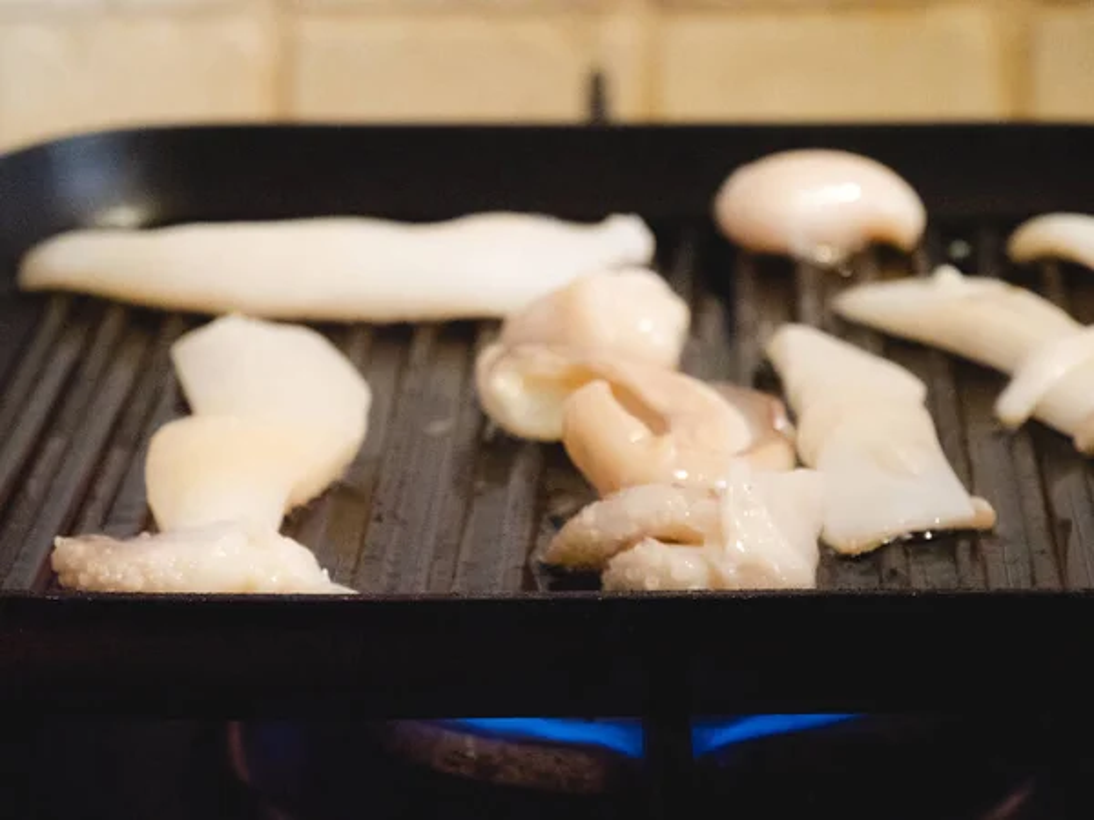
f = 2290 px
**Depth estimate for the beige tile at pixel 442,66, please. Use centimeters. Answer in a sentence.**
Along the camera's viewing axis, the beige tile at pixel 442,66 is 65.1 cm out.

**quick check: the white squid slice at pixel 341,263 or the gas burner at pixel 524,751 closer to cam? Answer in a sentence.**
Between the white squid slice at pixel 341,263 and the gas burner at pixel 524,751, the one more in the foreground is the gas burner.

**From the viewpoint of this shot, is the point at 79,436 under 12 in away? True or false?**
False.

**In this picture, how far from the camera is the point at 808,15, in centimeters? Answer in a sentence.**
The distance between the lens and the point at 808,15 is 63.7 cm.

